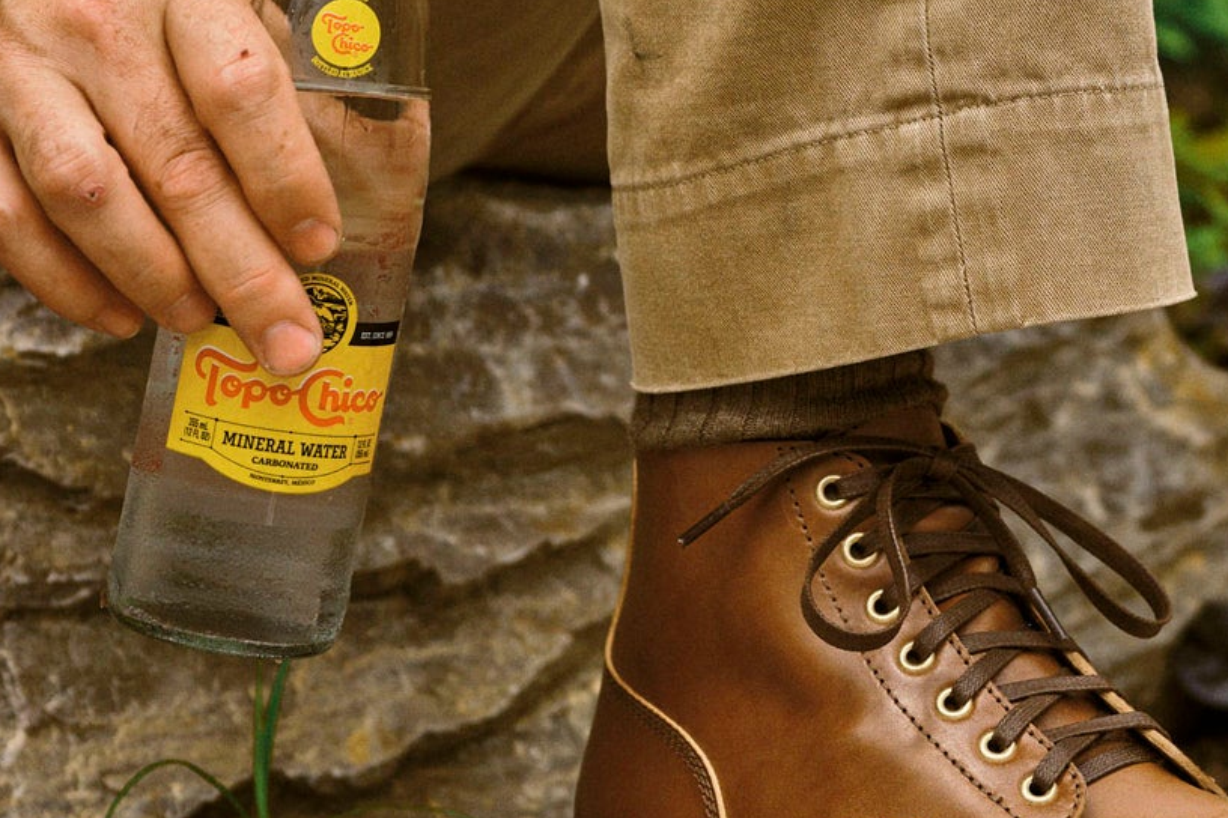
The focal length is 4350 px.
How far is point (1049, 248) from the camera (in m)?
1.03
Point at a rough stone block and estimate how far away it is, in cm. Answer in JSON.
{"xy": [18, 429], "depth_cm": 120.6}
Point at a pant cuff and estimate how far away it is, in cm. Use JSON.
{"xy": [903, 233], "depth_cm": 103.3}
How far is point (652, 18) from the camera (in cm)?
105.2
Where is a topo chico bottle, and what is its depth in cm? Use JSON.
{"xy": [364, 110], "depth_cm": 110.0}
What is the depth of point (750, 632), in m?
1.07
